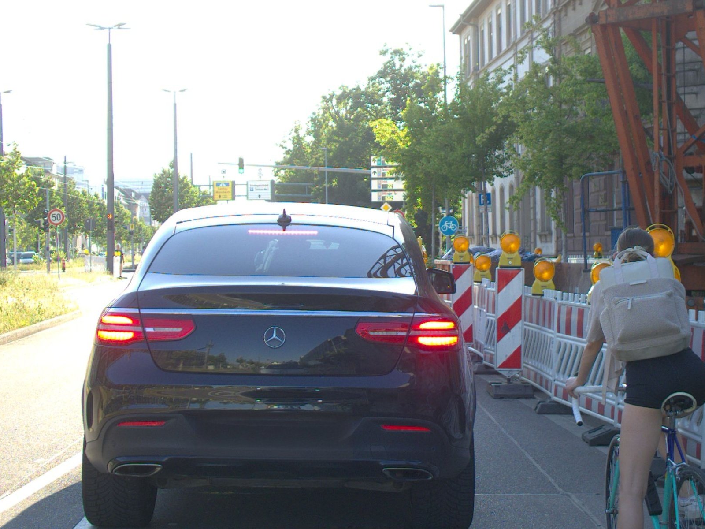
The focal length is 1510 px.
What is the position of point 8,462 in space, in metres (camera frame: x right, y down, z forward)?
(-2.35, 1.34, 10.31)

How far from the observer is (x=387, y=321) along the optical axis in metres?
7.07

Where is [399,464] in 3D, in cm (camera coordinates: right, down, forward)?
(22, 93, 709)

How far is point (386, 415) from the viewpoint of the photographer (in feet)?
22.8

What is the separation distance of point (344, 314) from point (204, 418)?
0.81 metres

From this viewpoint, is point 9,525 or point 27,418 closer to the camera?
point 9,525

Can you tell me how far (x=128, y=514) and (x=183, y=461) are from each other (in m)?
0.74

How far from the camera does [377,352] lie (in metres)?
7.10

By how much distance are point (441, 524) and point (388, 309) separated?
103cm

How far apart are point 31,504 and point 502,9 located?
59224 mm

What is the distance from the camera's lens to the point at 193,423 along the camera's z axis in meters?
6.99

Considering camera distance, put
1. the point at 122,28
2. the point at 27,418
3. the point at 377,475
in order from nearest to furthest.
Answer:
1. the point at 377,475
2. the point at 27,418
3. the point at 122,28

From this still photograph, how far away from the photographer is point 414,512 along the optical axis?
762 cm

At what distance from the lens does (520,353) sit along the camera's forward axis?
606 inches

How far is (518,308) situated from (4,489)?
722 centimetres

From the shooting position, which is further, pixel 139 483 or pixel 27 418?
pixel 27 418

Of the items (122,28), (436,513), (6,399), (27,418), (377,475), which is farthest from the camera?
(122,28)

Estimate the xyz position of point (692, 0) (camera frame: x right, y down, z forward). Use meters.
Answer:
(3.32, -2.56, 14.73)

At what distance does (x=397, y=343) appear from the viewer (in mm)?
7139

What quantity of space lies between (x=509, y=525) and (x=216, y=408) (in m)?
2.20

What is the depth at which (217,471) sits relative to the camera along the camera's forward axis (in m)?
6.91

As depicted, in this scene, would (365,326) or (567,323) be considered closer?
(365,326)

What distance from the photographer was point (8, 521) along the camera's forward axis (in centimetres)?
827
